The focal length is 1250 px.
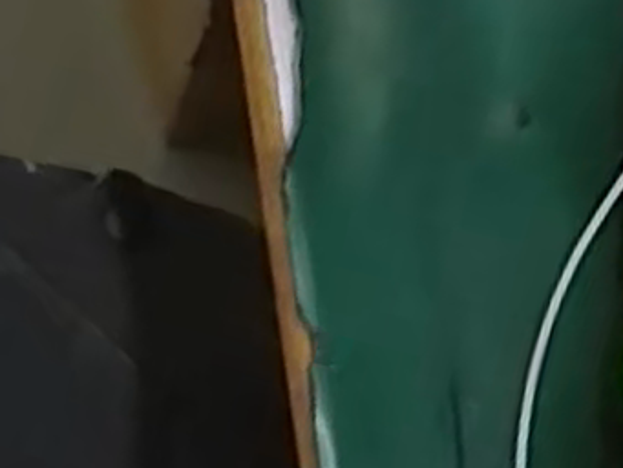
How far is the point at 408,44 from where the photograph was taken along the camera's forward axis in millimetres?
308

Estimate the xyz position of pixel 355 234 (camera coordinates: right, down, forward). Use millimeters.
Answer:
(9, 0, 289)

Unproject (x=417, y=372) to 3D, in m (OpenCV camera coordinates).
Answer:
(0.023, 0.031, 0.290)

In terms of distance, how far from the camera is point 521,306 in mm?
285

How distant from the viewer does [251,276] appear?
40.6 centimetres

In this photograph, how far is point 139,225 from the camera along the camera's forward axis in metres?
0.41

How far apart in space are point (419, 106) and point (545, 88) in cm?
3.1

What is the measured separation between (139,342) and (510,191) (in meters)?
0.15

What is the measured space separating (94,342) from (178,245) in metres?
0.04

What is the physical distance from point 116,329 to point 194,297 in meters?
0.03

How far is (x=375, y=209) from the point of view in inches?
11.45

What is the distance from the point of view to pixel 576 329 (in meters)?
0.28

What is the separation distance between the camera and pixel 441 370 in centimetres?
28.9

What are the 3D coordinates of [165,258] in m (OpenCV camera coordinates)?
(-0.048, 0.008, 0.408)

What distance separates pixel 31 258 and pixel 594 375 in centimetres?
18.9

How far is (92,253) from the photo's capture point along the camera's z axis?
1.332ft

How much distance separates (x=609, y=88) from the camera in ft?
1.02
